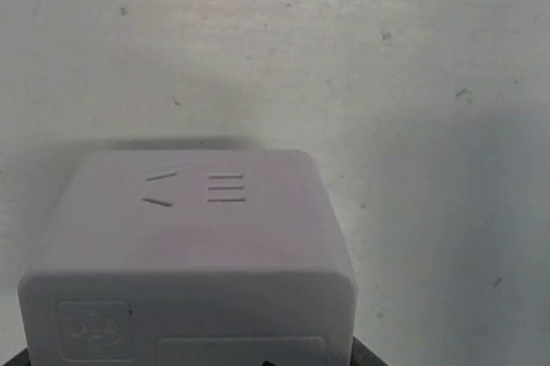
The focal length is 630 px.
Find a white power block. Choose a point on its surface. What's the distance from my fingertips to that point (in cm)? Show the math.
Where the fingertips would meet: pixel (201, 341), depth ≈ 14.8 cm
White power block: pixel (187, 289), depth ≈ 10.5 cm
Ahead = object depth - fingertip depth = 10.5 - 14.8 = -4.3 cm
Right of the fingertips ≈ 0.0 cm
Down from the fingertips ≈ -1.6 cm
Distance = √(ahead² + right² + down²) = √((-4.3)² + 0.0² + (-1.6)²) = 4.6 cm
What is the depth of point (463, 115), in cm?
19.7
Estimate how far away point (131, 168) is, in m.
0.142
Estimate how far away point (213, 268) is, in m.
0.105
